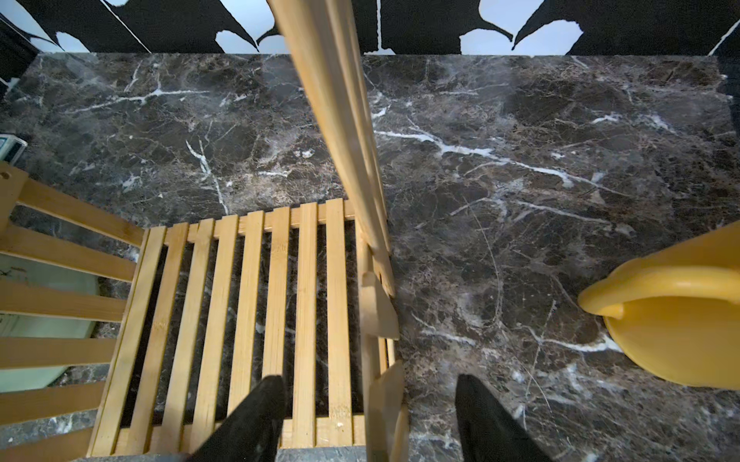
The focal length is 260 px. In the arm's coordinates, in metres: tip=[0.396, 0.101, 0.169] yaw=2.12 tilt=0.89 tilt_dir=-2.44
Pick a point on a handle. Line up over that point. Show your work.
Handle: at (659, 281)
Where the gripper would land: (368, 385)
Offset right in the picture ≈ 0.151 m
Offset up in the picture ≈ 0.046 m
Picture right, in the arm's axes = (cos(yaw), sin(yaw)) = (cos(2.12), sin(2.12)) = (-0.522, 0.853)
Picture up, in the arm's axes = (-sin(yaw), cos(yaw)) = (-0.853, -0.522)
Move = offset right × picture right + offset up × picture up = 0.151 × (-0.522, 0.853) + 0.046 × (-0.853, -0.522) = (-0.118, 0.105) m
Goal = tip + move = (0.396, 0.101) + (-0.118, 0.105) = (0.278, 0.206) m
Length of the move = √((-0.118)² + 0.105²) = 0.158 m
Lined up before the move (within 0.02 m)? 0.158 ≥ 0.02, so no
